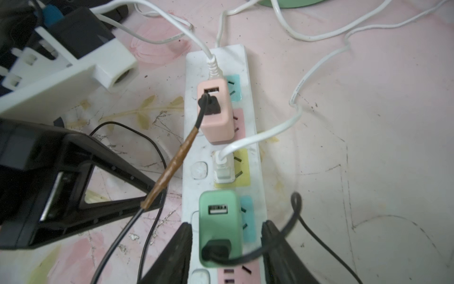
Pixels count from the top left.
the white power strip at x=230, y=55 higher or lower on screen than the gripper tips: higher
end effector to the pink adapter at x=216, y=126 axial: 2.1 inches
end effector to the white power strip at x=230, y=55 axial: 6.6 inches
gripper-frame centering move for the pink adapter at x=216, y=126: 0.3 inches left and 1.6 inches up
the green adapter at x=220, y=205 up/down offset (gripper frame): 0.6 inches up
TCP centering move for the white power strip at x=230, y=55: 0.2 inches right and 3.4 inches up
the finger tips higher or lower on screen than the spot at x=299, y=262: higher
